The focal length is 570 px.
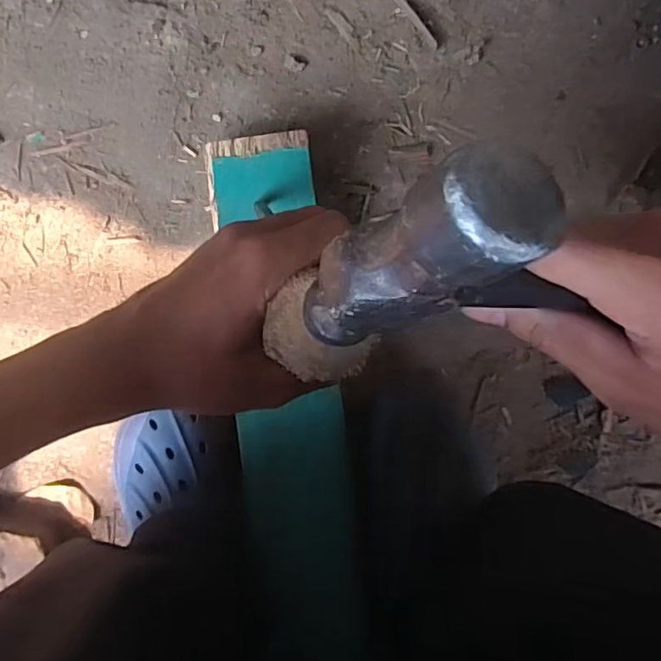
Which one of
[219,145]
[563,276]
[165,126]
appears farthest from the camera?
[165,126]

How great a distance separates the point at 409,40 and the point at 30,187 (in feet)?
1.317

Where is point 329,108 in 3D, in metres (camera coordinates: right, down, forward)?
(-0.002, -0.217, 0.531)

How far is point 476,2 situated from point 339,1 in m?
0.132

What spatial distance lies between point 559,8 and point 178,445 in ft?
1.759

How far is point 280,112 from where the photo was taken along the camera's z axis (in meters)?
0.528

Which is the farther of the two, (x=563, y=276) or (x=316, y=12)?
(x=316, y=12)

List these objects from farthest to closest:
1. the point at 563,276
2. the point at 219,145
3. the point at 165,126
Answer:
the point at 165,126 → the point at 219,145 → the point at 563,276

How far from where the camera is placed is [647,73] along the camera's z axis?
55.0 cm

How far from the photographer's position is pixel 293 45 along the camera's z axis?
0.531m

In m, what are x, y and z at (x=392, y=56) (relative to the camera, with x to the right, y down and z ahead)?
(0.060, -0.271, 0.538)

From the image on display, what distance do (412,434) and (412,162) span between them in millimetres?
250

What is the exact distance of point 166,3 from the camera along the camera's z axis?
514 millimetres

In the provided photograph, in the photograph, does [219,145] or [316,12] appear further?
[316,12]

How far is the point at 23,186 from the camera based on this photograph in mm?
514

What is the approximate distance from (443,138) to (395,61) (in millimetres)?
90

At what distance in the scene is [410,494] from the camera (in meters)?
0.496

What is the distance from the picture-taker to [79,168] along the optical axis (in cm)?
51.7

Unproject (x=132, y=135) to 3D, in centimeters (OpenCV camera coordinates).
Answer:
(-19.5, -19.2, 51.8)

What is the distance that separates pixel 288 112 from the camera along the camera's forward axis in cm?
52.8

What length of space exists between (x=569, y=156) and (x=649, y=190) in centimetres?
7.7

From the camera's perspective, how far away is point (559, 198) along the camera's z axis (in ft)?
1.804

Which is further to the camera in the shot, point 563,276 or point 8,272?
point 8,272
